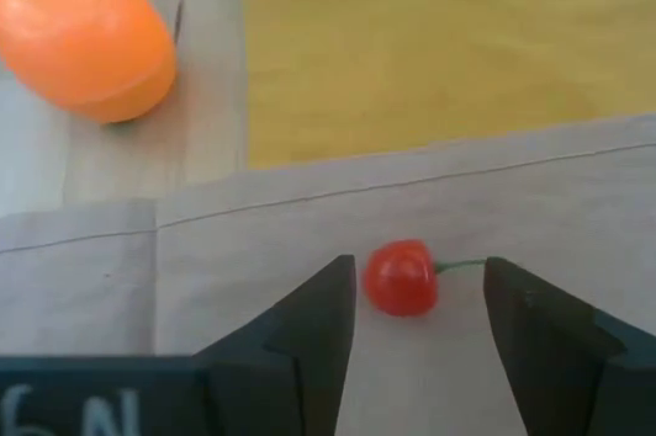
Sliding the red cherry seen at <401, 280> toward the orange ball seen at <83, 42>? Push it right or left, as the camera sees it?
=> Left.
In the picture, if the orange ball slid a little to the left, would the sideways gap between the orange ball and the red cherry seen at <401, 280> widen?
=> Yes.
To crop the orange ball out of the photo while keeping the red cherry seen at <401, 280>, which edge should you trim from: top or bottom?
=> Top.
